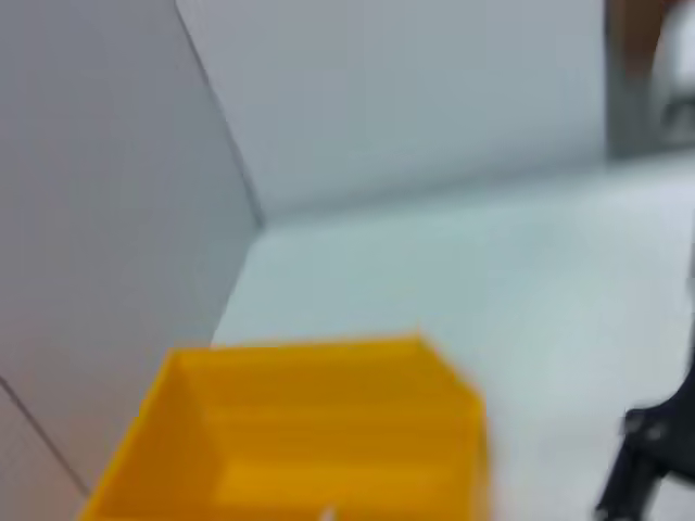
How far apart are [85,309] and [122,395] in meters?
0.072

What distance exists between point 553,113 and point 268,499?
0.489m

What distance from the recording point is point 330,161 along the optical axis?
76.9 cm

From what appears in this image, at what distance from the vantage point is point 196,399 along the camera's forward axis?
0.453 m

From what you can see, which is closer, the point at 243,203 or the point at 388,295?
the point at 388,295

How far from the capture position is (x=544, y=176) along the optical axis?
0.635 metres

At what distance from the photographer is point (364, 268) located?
0.629 m

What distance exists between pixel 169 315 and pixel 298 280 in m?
0.137

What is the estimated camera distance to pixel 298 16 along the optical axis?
0.659m

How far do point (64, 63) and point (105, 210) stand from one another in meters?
0.109

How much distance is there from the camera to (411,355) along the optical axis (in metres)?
0.406

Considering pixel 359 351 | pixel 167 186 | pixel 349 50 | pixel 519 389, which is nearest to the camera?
pixel 359 351

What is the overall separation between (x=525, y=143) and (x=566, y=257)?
0.684 feet

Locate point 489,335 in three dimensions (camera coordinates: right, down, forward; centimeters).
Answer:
(11.8, 5.7, 52.4)

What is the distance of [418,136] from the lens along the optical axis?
0.739 meters

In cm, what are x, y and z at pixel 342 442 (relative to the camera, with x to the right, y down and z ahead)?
(0.2, 12.4, 46.0)

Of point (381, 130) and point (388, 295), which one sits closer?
point (388, 295)

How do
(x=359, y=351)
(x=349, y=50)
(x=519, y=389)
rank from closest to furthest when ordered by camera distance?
(x=359, y=351)
(x=519, y=389)
(x=349, y=50)

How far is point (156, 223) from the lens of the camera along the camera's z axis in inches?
22.21

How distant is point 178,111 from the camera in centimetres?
62.5

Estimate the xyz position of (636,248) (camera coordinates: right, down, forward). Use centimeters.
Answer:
(23.9, -1.3, 53.8)

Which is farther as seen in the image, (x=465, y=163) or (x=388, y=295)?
(x=465, y=163)

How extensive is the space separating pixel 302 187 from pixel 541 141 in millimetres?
275
